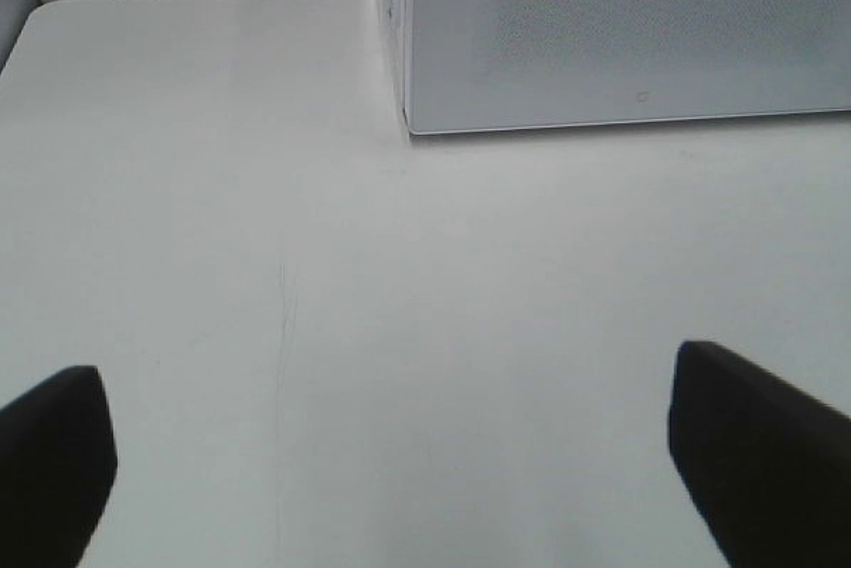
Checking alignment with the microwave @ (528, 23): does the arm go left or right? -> Right.
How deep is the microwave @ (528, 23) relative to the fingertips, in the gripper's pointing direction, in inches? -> 15.6 in.
